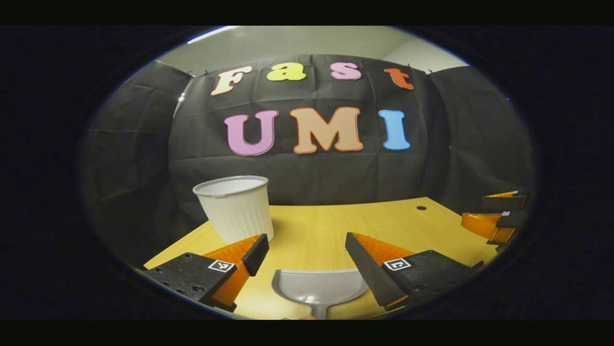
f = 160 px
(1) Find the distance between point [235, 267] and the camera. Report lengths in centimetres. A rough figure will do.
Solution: 7 cm
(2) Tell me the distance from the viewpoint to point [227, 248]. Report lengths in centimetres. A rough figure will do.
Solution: 10 cm
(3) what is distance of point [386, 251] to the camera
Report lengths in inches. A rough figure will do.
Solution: 4 in
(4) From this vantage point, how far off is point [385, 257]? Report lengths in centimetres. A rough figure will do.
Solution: 8 cm
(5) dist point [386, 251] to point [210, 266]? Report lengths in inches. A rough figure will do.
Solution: 5 in
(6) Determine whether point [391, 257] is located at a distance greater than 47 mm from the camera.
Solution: yes
